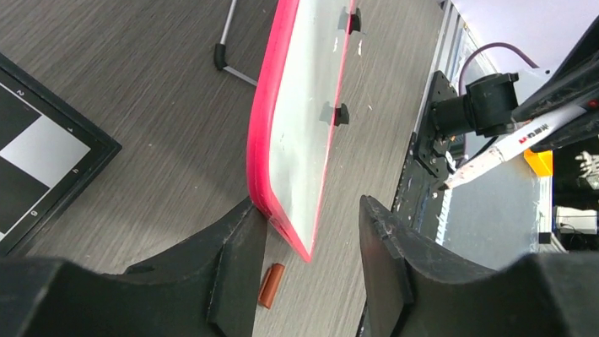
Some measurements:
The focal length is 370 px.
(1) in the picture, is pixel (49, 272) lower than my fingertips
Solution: yes
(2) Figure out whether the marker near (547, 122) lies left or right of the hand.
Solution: right
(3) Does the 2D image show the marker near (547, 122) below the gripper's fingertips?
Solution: no
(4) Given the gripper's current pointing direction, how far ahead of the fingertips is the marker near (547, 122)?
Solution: ~4.0 cm
